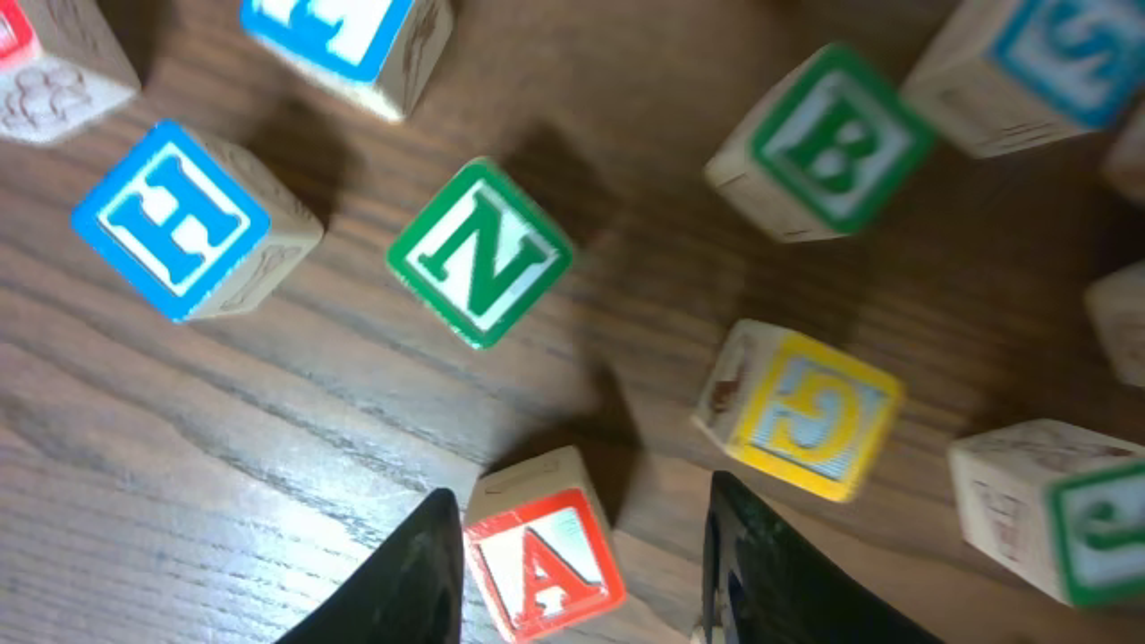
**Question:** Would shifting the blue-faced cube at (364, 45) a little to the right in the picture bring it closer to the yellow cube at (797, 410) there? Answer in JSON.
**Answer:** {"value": "yes"}

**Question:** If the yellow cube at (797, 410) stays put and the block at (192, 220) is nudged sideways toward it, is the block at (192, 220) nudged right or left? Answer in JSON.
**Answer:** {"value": "right"}

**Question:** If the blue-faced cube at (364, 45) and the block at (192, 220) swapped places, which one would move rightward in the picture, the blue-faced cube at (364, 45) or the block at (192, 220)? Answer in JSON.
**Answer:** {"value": "the block"}

